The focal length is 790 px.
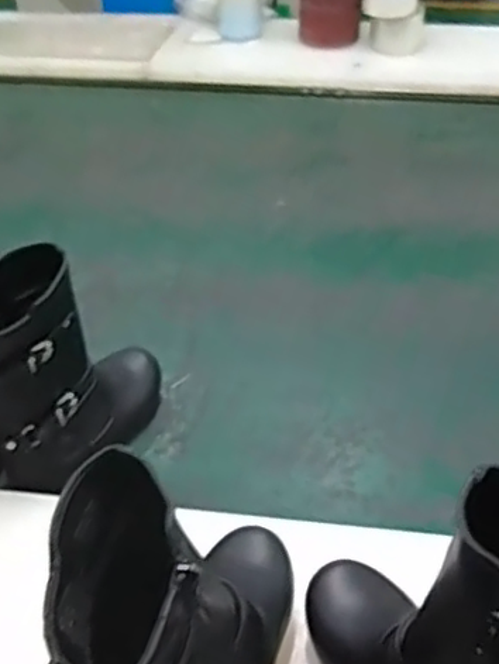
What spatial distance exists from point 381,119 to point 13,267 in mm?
741

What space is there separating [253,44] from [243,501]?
3.047 ft

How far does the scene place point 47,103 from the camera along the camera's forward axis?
1298mm

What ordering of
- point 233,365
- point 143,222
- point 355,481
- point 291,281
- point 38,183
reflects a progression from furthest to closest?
point 38,183 > point 143,222 > point 291,281 > point 233,365 > point 355,481

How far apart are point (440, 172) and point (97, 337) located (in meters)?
0.525

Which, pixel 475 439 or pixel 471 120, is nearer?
pixel 475 439

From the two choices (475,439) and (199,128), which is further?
(199,128)

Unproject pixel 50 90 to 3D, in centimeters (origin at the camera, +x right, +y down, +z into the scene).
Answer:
(-32.7, -39.6, 132.0)

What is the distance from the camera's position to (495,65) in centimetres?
126.0

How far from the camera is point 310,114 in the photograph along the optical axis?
118.9 cm

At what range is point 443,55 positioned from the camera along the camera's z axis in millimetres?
1279

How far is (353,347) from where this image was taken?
77.6 centimetres

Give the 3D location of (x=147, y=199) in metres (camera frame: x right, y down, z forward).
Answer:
(-0.131, -0.170, 1.024)

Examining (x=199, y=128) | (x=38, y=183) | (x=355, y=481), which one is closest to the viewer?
(x=355, y=481)

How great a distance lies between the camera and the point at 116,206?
1011mm

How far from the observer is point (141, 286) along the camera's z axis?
33.74 inches

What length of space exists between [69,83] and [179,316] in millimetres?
668

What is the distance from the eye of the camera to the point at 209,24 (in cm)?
141.5

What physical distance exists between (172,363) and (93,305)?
11.6cm

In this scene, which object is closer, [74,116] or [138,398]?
[138,398]

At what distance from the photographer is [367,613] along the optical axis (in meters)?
0.437

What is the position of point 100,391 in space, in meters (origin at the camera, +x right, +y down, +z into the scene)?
(-0.121, 0.048, 0.652)

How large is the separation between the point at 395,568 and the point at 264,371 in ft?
1.017
